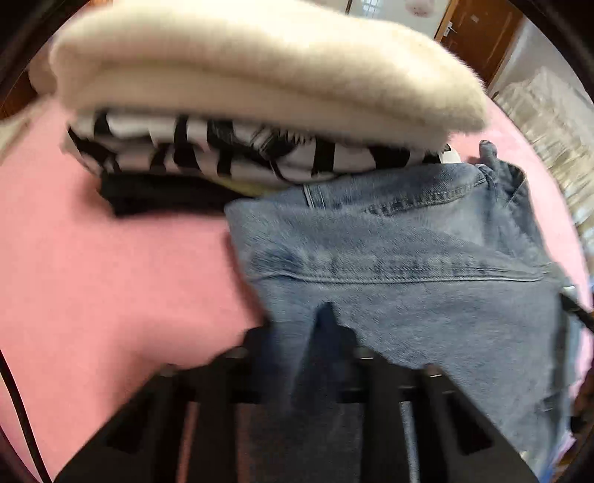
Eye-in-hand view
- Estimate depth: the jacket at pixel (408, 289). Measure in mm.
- About 130 mm.
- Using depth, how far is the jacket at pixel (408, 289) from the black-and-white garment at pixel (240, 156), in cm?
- About 12.9 cm.
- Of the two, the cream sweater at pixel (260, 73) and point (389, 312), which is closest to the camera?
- The cream sweater at pixel (260, 73).
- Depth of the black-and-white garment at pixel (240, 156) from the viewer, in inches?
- About 4.7 in.
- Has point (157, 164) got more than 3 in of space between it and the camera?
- Yes.
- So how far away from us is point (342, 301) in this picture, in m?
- About 0.124 m.
